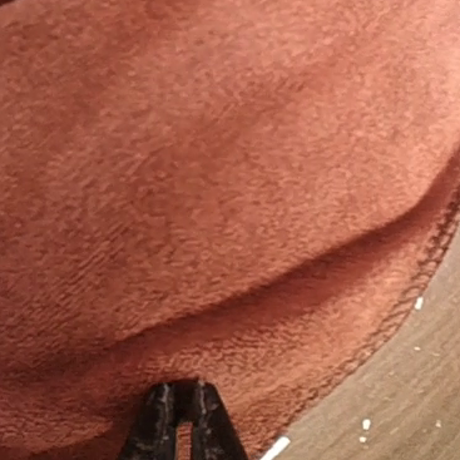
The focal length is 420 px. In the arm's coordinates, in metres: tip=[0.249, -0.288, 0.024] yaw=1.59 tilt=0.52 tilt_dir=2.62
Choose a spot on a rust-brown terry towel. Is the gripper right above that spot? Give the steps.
Rust-brown terry towel: pixel (174, 137)
Going straight down, the gripper lands at: (172, 386)
Error right in the image ≈ -0.002 m
Error up in the image ≈ 0.064 m
Image right, in the arm's axes = (cos(yaw), sin(yaw)) = (cos(1.59), sin(1.59)) = (-0.019, 1.000)
Image up, in the arm's axes = (-sin(yaw), cos(yaw)) = (-1.000, -0.019)
Move = error right × image right + error up × image up = -0.002 × (-0.019, 1.000) + 0.064 × (-1.000, -0.019) = (-0.064, -0.003) m
Goal = tip + move = (0.249, -0.288) + (-0.064, -0.003) = (0.185, -0.291) m
Distance to move = √((-0.064)² + (-0.003)²) = 0.064 m
Lined up (within 0.02 m)? 0.064 ≥ 0.02, so no
